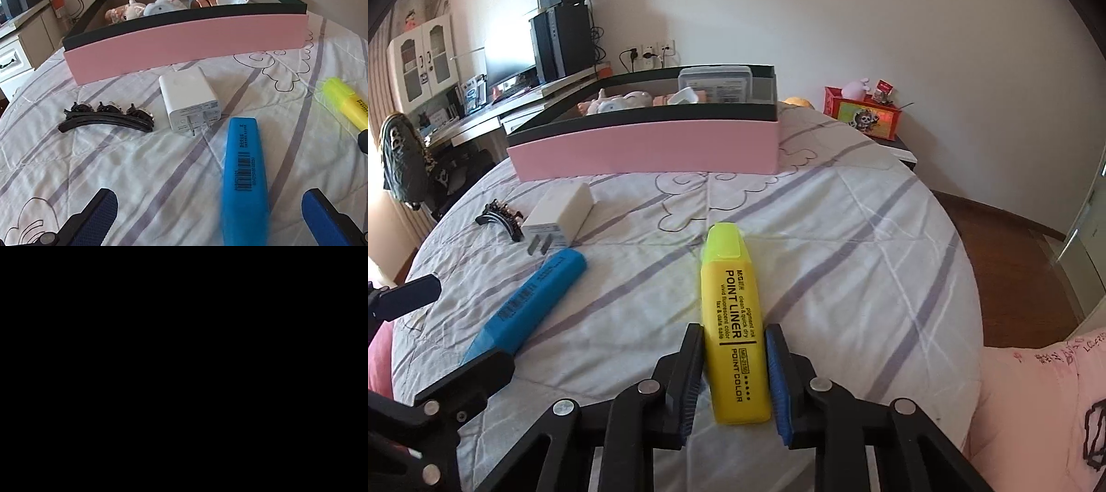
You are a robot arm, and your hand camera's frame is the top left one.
Question: Hey, which is nearer the camera, the blue highlighter located at (244, 196) or the black hair clip located at (106, 118)?
Answer: the blue highlighter

Question: Can you estimate how wide the white charger located at (190, 99) actually is in cm?
Answer: 3.9 centimetres

Question: Which is nearer in depth, the pink box located at (184, 47) or the white charger located at (190, 99)?
Answer: the white charger

Question: What's the z-distance of the yellow highlighter located at (354, 105) from the camera in cm?
Answer: 15.7 centimetres

Question: Find the distance between the white charger located at (190, 99) and the blue highlighter located at (244, 196). (in cm)
Answer: 8.2 centimetres

